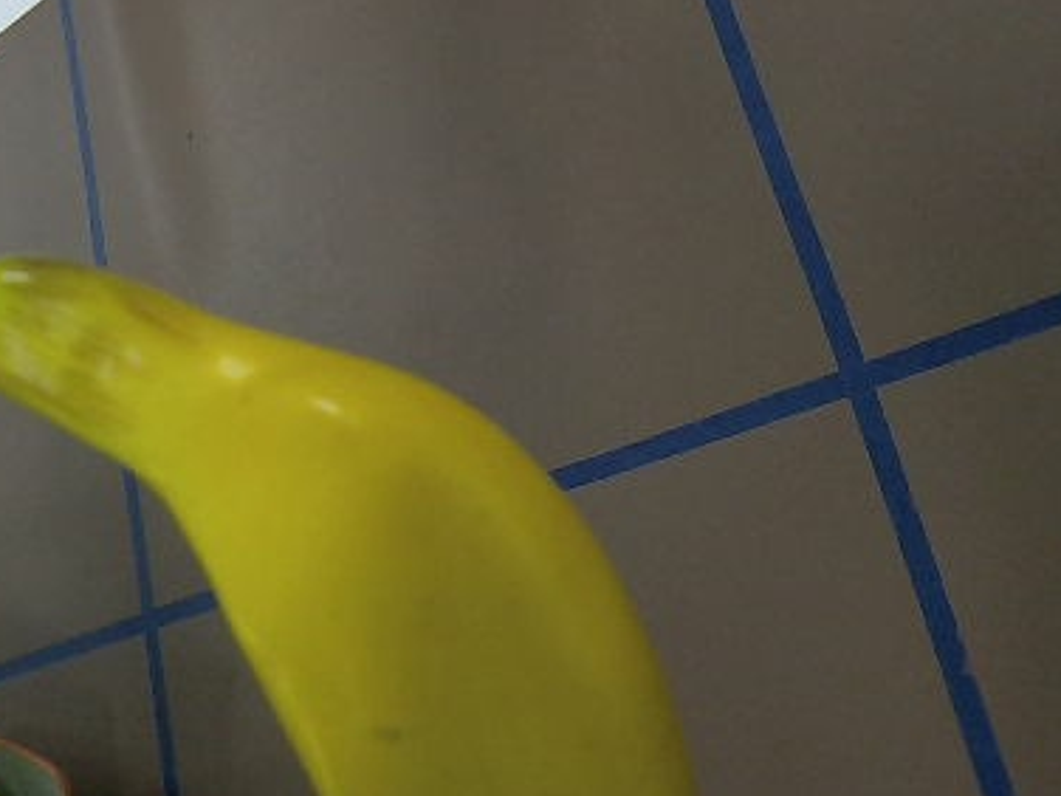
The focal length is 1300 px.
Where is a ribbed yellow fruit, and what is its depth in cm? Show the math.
Position in the image: (433, 622)
Opposite edges: (249, 656), (523, 452)
Apparent size = sqrt((523 - 249)^2 + (656 - 452)^2) = 342 px
True size: about 3.7 cm
Depth = focal length * true size / apparent size = 1300 * 3.7 / 342 = 14.1 cm
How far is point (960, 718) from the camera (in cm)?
43.6
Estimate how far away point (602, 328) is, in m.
0.55
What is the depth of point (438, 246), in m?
0.61
